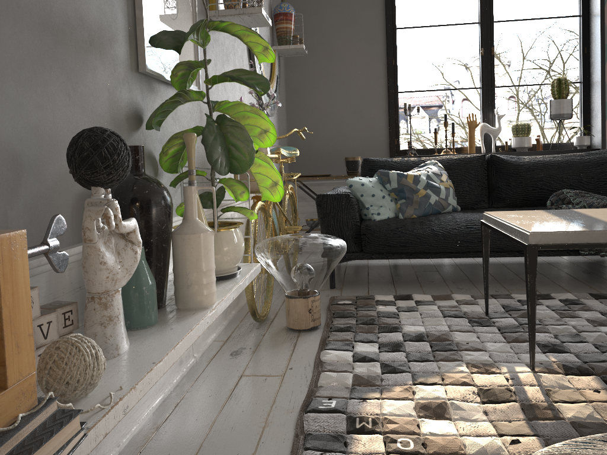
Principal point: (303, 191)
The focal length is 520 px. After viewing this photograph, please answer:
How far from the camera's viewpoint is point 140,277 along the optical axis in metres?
1.27

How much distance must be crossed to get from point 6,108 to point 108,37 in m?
0.53

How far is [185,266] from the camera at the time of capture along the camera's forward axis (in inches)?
55.1

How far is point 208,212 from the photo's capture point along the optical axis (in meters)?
2.37

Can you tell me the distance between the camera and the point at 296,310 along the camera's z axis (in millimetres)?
2398

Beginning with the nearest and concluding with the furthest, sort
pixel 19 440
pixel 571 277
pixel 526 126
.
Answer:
pixel 19 440 < pixel 571 277 < pixel 526 126

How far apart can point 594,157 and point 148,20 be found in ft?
10.1

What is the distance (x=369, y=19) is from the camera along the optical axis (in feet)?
15.4

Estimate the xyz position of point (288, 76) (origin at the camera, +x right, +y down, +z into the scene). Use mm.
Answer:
(-139, -1054, 4806)

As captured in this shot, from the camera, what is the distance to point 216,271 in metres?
1.74

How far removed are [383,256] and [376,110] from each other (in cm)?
198

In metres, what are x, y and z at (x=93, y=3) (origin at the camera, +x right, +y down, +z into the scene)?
(-0.58, -0.52, 1.44)

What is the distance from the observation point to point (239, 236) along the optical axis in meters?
1.80

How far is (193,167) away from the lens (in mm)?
1563

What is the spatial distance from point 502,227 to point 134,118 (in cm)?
148

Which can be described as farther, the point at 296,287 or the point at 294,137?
the point at 294,137

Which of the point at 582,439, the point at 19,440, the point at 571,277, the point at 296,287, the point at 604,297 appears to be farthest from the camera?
the point at 571,277

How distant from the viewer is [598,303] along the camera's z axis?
2.61 m

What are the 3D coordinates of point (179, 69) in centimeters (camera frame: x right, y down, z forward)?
(-44, -44, 187)

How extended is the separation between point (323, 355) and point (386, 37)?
11.0 ft

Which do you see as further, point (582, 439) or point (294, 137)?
point (294, 137)

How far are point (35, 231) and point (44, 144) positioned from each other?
20cm

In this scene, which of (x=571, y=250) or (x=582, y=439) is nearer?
(x=582, y=439)
